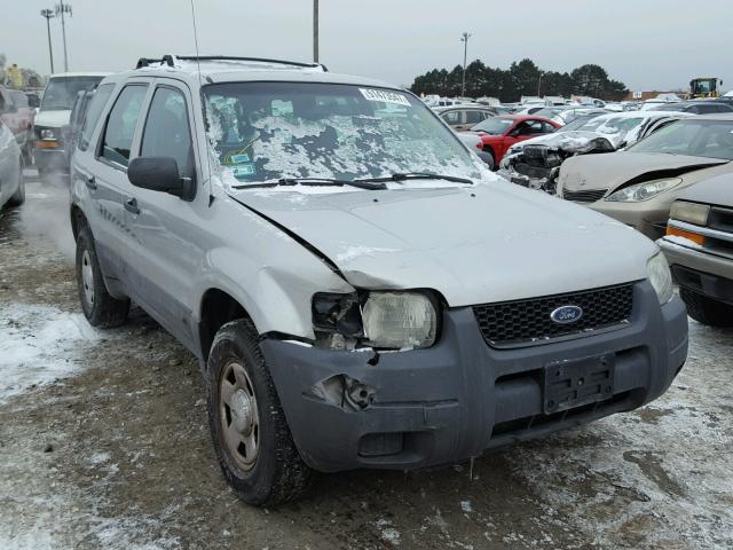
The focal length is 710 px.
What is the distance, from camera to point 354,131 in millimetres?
3648

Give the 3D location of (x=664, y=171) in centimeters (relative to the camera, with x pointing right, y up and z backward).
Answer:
(277, 96, -656)

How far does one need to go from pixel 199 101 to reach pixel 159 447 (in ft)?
5.53

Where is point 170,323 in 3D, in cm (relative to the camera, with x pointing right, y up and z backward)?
(-100, -25, -361)

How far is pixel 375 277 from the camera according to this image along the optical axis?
2371 mm

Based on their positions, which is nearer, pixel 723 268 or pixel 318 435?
pixel 318 435

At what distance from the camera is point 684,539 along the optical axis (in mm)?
2721

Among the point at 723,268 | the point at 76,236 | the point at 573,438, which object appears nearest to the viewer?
the point at 573,438

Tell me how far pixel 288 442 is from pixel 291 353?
1.29 ft

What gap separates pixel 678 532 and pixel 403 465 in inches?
46.6

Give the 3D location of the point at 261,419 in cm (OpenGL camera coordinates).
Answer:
(-39, -53, -261)

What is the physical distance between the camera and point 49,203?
1093cm

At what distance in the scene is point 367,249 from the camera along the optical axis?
2525 millimetres

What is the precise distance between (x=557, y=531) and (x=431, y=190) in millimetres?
1601

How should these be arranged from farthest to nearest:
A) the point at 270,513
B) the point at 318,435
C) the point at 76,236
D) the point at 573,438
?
the point at 76,236, the point at 573,438, the point at 270,513, the point at 318,435

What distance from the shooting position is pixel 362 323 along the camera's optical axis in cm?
242

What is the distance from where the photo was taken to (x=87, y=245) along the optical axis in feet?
16.1

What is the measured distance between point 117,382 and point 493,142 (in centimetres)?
1320

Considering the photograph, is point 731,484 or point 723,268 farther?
point 723,268

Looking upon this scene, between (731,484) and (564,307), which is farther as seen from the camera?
(731,484)

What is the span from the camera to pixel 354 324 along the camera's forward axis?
2428 millimetres

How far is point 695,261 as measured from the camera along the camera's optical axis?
4.58 metres

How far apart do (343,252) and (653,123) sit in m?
10.7
